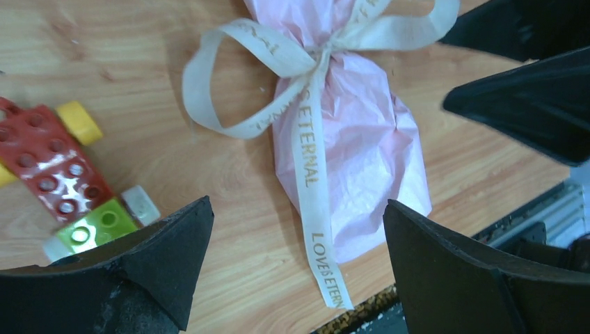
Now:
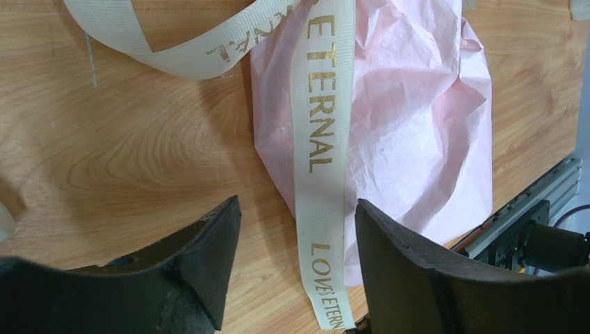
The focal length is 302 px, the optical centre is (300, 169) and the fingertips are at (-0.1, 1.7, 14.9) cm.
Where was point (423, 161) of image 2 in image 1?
[378, 179]
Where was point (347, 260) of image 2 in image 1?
[335, 244]
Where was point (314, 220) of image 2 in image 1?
[312, 218]
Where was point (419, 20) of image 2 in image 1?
[367, 98]
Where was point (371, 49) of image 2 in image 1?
[342, 115]
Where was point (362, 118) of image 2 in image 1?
[339, 155]
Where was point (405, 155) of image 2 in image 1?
[366, 176]
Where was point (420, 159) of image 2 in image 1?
[376, 178]
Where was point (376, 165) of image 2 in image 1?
[348, 182]
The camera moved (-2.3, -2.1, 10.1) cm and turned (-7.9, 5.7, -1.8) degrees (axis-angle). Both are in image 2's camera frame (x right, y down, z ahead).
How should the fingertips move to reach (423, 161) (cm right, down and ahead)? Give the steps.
Same point in image 1: (378, 179)
Lens distortion: small
Without the rotation = (378, 179) rotated by (7.9, -5.7, 1.8) degrees = (347, 139)
Disparity in x = 347 − 423 = -76 px
Pixels from centre = 347 − 300 = 47 px
Depth = (focal length × move right − pixels from centre × move ahead) ÷ disparity = (302 × (-2.3) − 47 × 10.1) ÷ (-76) = (-694.6 − 474.7) ÷ (-76) = -1169.3 ÷ (-76) = 15.4 cm
Right of the camera = (x − centre x) × depth ÷ focal length = (423 − 300) × 15.4 ÷ 302 = 6.3 cm
Down from the camera = (y − centre y) × depth ÷ focal length = (161 − 169) × 15.4 ÷ 302 = -0.4 cm
Offset = (right, down, depth) − fingertips = (6.3, -0.4, 15.4) − (-0.1, 1.7, 14.9) = (6.4, -2.1, 0.5) cm
Is that point where the fingertips would close? no
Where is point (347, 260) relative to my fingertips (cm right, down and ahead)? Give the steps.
Same point in image 1: (335, 244)
Lens distortion: small
Without the rotation = (335, 244) rotated by (7.9, -5.7, 1.8) degrees = (303, 201)
Disparity in y = 201 − 260 = -59 px
Pixels from centre = 201 − 169 = 32 px
Depth = (focal length × move down − pixels from centre × move ahead) ÷ disparity = (302 × (-2.1) − 32 × 10.1) ÷ (-59) = (-634.2 − 323.2) ÷ (-59) = -957.4 ÷ (-59) = 16.2 cm
Right of the camera = (x − centre x) × depth ÷ focal length = (347 − 300) × 16.2 ÷ 302 = 2.5 cm
Down from the camera = (y − centre y) × depth ÷ focal length = (260 − 169) × 16.2 ÷ 302 = 4.9 cm
Offset = (right, down, depth) − fingertips = (2.5, 4.9, 16.2) − (-0.1, 1.7, 14.9) = (2.6, 3.2, 1.3) cm
Is that point where the fingertips would close? no
